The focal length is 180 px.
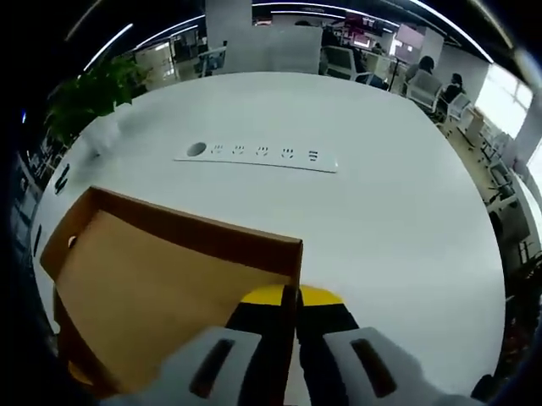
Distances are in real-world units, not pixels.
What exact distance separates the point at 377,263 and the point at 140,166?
17.72 inches

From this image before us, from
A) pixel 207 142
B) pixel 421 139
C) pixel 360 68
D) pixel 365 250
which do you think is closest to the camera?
pixel 365 250

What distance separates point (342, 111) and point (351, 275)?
1.274 ft

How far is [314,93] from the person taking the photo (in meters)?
0.451

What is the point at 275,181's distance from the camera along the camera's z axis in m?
0.249

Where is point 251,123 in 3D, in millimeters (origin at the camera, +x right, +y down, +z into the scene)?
(-73, -175, 338)

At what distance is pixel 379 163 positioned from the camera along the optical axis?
282 millimetres

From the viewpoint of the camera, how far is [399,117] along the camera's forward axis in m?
0.420

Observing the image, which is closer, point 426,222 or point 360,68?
point 426,222

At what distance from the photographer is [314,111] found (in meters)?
0.376

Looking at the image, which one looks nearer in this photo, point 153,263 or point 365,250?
point 153,263

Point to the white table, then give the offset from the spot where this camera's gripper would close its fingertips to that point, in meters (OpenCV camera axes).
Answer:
(381, 211), offset (0.123, -0.048, 0.098)

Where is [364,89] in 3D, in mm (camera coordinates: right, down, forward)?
(310, -464, 540)

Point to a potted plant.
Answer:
(93, 93)

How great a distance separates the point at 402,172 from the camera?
275 mm

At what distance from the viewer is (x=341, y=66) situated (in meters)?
1.518

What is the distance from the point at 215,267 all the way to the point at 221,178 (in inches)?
5.73

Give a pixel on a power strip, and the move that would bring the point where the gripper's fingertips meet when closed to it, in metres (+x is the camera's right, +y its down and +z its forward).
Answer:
(259,156), offset (-0.054, -0.136, 0.150)

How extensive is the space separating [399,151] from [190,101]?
60.4cm

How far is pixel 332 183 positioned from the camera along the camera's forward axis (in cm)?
24.9
